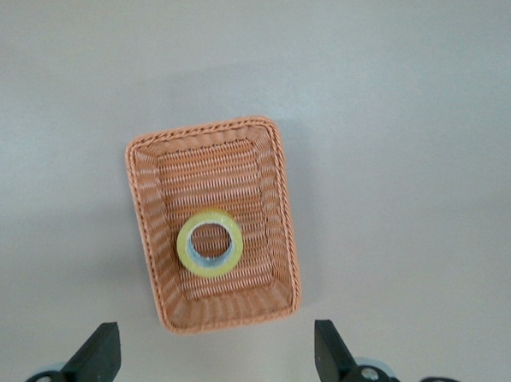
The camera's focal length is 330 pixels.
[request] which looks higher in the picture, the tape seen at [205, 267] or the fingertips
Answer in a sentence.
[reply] The tape seen at [205, 267] is higher in the picture.
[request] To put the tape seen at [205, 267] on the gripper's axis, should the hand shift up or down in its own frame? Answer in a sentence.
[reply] In the gripper frame, the vertical direction toward the tape seen at [205, 267] is down.
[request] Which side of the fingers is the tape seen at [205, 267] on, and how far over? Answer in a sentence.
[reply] For the fingers to line up with the tape seen at [205, 267], the hand should shift 43 millimetres left.
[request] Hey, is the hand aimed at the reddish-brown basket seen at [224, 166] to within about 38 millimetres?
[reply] no
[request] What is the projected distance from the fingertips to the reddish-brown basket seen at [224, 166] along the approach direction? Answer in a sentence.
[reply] Counting only the direction the gripper points, the reddish-brown basket seen at [224, 166] is ahead of the jaw tips by 416 millimetres.
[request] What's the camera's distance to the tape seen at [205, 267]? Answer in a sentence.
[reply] The tape seen at [205, 267] is at a depth of 573 millimetres.
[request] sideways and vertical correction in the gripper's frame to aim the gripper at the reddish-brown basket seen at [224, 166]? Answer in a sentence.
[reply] In gripper coordinates, pointing the fingers straight at the reddish-brown basket seen at [224, 166] calls for a shift of 10 millimetres left and 81 millimetres up.
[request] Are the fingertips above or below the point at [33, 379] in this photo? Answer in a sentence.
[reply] In the photo, the fingertips are above the point at [33, 379].
